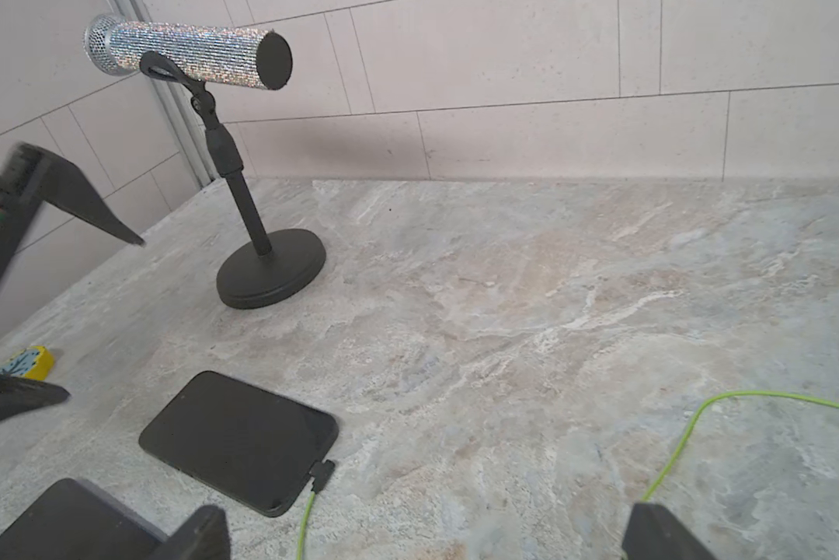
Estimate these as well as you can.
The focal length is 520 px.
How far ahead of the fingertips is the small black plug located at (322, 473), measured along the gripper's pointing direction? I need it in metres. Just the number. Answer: 0.18
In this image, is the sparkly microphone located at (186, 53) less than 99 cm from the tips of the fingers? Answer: Yes
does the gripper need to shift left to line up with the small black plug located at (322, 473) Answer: Yes
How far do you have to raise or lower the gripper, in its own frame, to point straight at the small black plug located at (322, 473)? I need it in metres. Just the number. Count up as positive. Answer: -0.20
